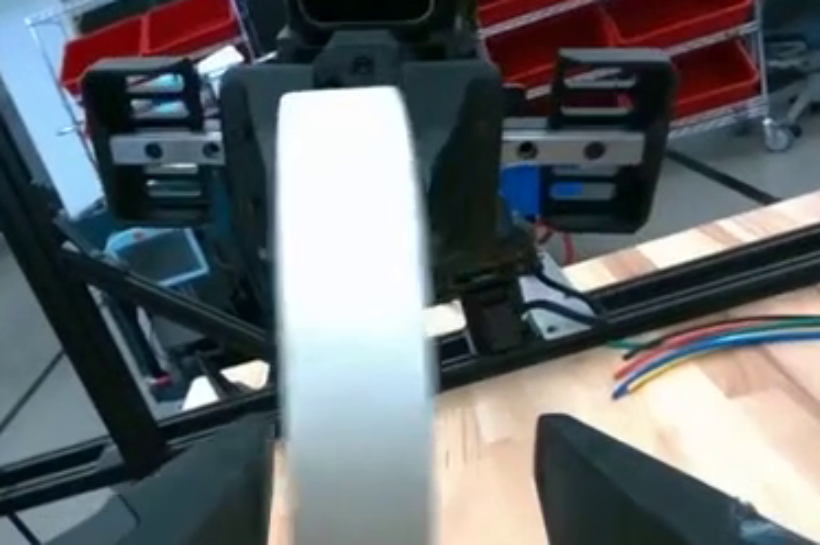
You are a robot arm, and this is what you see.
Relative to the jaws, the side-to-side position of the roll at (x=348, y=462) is 9 millimeters left.
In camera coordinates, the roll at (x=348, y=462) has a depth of 92 millimeters.
